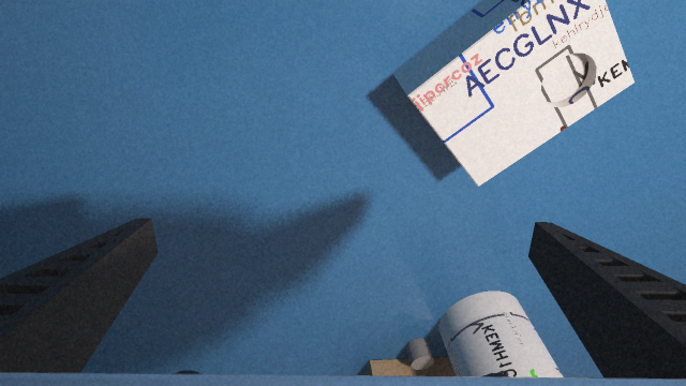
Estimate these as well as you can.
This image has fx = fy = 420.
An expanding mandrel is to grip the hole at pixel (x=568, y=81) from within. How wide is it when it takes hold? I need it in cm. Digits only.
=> 2.0
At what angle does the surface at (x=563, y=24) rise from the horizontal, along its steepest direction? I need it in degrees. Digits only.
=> 0
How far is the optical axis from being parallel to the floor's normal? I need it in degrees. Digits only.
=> 37
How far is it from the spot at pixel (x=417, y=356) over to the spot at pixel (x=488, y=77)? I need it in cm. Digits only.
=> 17.6
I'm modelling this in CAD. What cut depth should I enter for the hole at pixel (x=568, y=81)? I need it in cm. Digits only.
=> 0.4
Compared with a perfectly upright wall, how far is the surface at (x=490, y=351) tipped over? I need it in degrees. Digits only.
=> 0
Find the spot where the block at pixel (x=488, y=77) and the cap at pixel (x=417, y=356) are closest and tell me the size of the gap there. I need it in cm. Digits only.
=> 12.9
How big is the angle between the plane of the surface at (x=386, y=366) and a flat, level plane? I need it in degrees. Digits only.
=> 89
